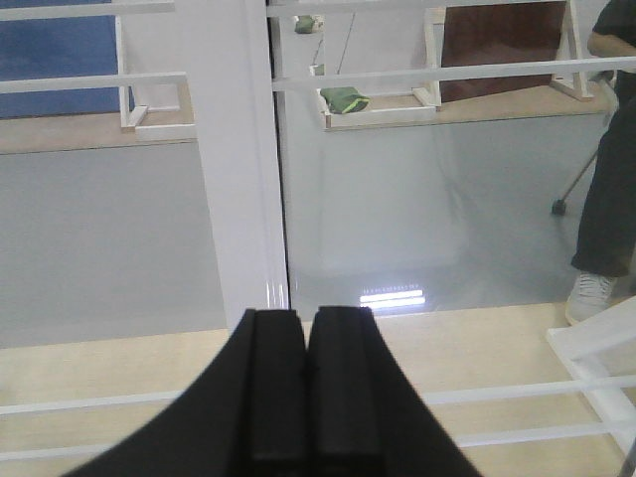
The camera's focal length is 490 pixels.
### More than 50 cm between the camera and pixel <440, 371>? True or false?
true

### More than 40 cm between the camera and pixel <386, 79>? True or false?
true

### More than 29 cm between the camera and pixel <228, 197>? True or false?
true

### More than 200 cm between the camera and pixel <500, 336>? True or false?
false

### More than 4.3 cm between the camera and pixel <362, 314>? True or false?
true

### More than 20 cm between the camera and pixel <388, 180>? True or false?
true

